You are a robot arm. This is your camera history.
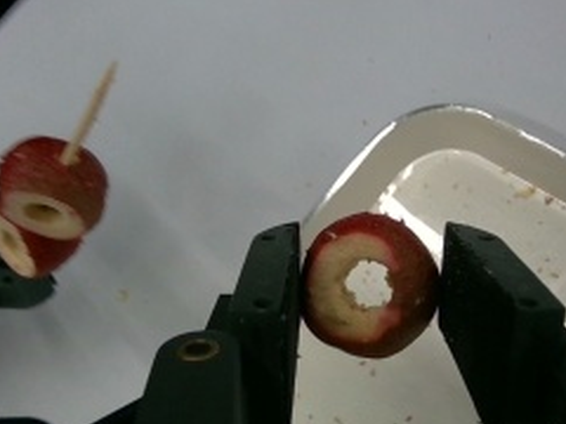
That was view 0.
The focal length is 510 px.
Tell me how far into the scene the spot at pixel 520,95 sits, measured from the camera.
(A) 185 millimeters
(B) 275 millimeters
A
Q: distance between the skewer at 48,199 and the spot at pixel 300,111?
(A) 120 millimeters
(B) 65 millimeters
A
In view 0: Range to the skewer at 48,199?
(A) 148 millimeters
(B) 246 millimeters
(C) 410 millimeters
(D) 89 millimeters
A
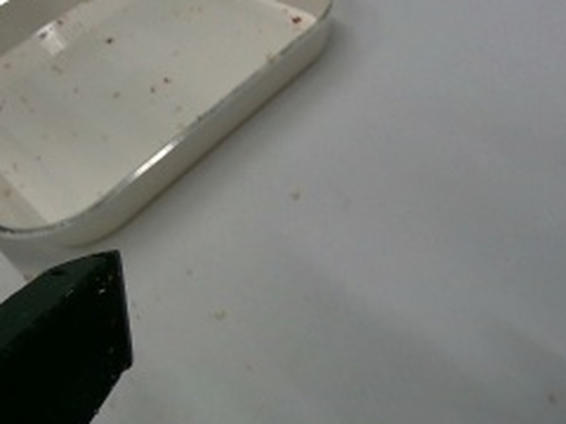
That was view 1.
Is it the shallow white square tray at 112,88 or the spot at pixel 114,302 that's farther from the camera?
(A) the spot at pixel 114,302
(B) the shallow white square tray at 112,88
B
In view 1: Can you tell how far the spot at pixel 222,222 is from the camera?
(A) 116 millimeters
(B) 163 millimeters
B
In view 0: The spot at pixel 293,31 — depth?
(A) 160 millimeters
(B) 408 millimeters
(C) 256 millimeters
C
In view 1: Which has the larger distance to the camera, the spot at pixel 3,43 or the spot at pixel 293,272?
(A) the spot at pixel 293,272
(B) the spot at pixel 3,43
B
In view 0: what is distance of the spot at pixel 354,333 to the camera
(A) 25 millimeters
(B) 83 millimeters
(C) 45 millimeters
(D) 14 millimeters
B
